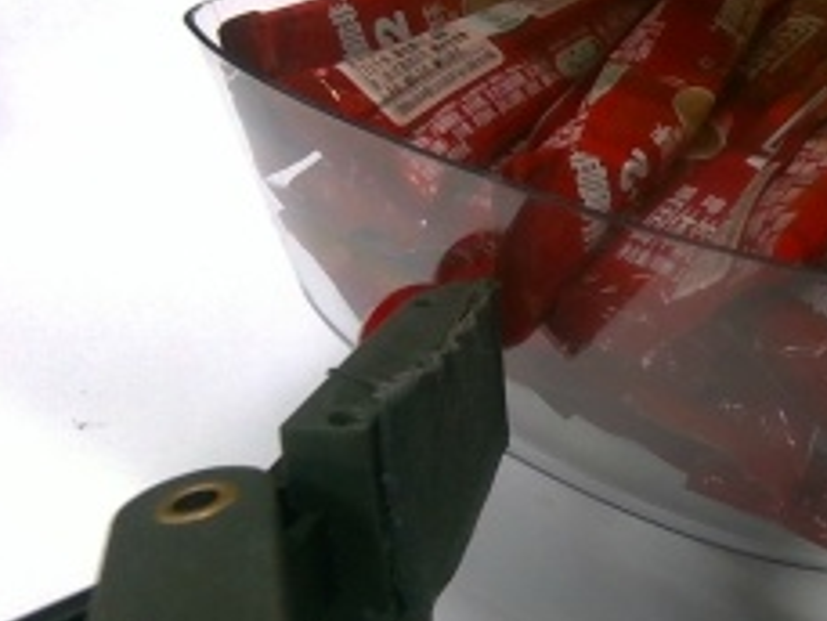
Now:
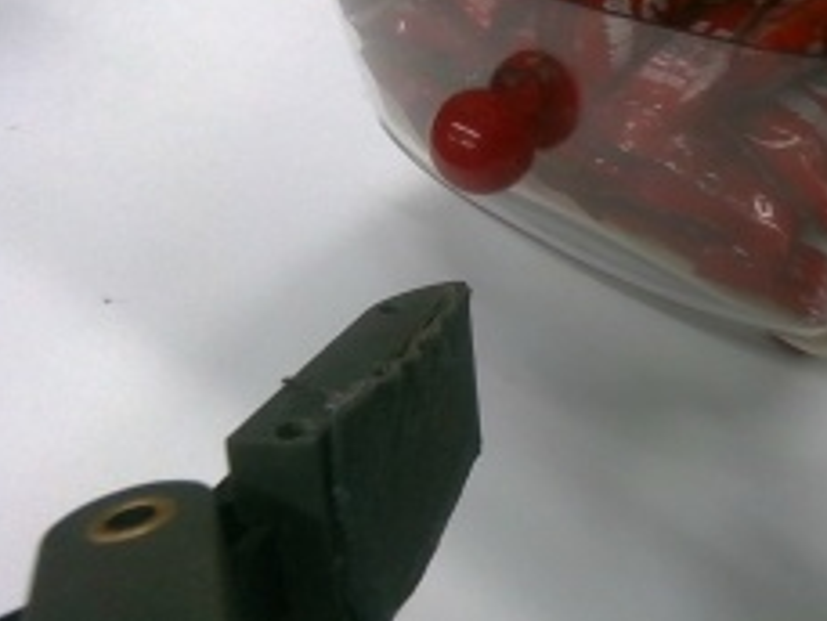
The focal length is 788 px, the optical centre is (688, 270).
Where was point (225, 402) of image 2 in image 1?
hidden
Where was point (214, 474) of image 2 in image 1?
out of view
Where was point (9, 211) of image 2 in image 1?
out of view
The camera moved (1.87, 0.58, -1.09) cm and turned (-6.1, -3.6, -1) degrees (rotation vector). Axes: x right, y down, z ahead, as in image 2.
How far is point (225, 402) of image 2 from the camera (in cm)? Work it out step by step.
In image 1: hidden, so can't triangulate
Depth ≈ 16.3 cm
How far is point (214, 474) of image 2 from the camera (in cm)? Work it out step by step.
In image 1: out of view, so can't triangulate
Depth ≈ 15.2 cm
